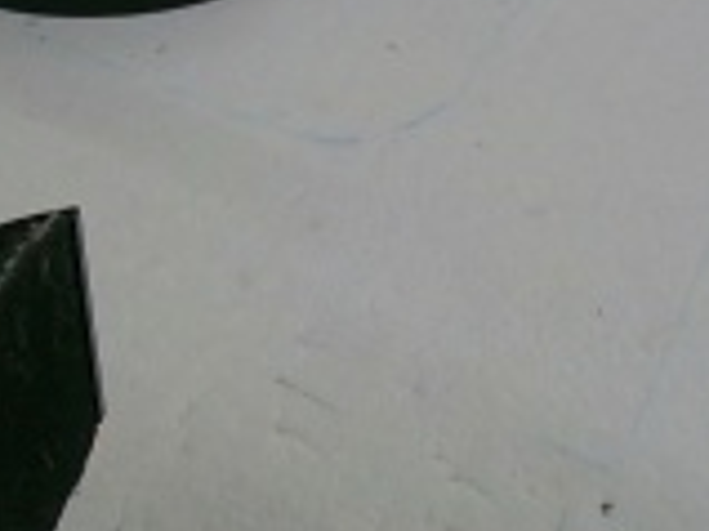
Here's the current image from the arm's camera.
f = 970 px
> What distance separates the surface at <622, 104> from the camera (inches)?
approximately 9.7 in
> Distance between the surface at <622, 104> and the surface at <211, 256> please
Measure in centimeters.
approximately 11.2 cm
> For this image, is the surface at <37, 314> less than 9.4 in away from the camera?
yes
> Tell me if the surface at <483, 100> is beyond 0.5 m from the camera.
no
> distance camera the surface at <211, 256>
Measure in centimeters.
approximately 20.8 cm
